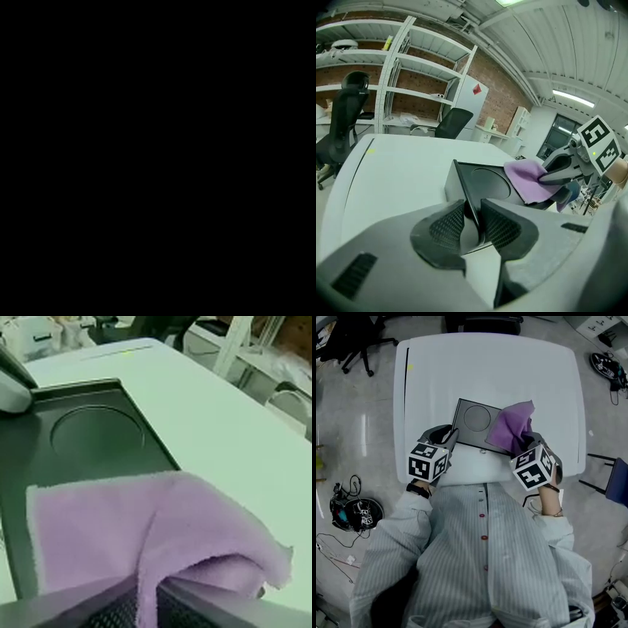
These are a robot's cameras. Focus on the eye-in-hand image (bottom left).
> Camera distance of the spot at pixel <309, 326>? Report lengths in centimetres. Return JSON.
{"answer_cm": 132.1}
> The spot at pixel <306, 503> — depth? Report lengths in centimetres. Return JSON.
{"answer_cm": 31.0}
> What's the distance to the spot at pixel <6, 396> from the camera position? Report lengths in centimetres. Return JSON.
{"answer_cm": 16.2}
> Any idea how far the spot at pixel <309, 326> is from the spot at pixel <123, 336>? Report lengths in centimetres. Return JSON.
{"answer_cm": 143.6}
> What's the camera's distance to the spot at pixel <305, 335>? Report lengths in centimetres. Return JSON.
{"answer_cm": 138.0}
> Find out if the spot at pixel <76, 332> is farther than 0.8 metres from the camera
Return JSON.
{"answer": true}
